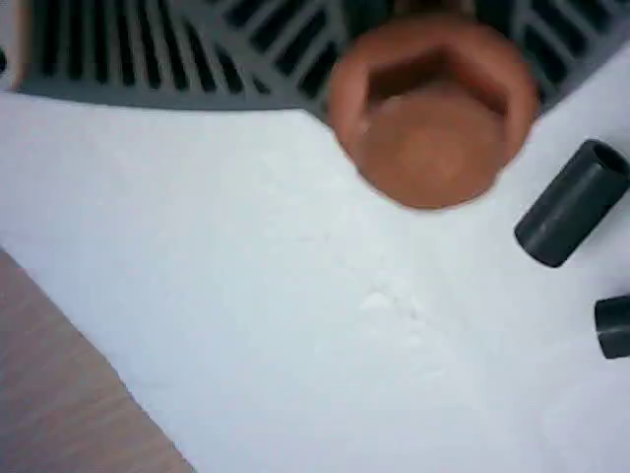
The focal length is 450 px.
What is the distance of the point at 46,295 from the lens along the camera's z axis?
0.221m

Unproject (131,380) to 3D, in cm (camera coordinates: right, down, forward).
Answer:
(-8.4, 7.2, 21.7)

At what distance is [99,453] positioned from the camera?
204 mm

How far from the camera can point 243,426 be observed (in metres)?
0.222

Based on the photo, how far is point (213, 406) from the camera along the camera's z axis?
0.727 ft

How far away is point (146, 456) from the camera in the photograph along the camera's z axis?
0.207 meters

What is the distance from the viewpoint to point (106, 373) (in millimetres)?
217

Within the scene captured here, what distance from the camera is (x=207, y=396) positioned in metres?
0.222

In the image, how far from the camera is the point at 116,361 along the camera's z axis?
21.9 centimetres

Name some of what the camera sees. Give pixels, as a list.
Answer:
- held bolt (428,118)
